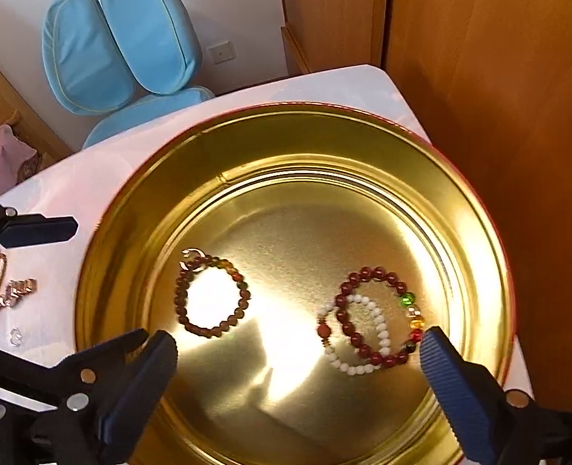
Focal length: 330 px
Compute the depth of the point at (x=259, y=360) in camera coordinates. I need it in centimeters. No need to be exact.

23

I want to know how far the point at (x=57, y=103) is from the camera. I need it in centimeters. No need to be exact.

104

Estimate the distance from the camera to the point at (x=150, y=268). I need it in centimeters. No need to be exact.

26

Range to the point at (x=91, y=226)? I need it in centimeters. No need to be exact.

31

